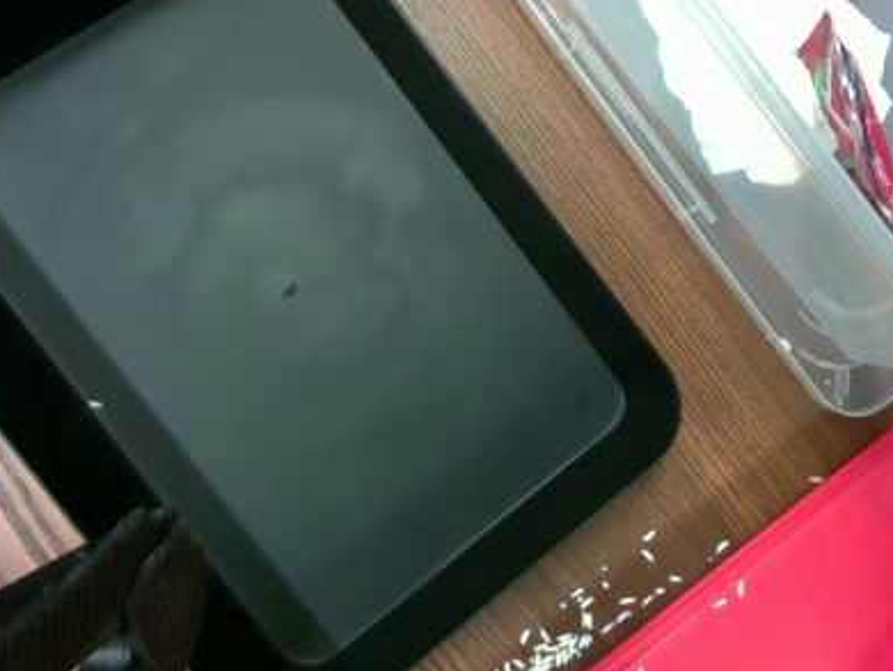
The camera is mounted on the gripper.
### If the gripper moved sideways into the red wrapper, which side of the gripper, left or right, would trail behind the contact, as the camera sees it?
left

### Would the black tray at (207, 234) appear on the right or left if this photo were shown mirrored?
right

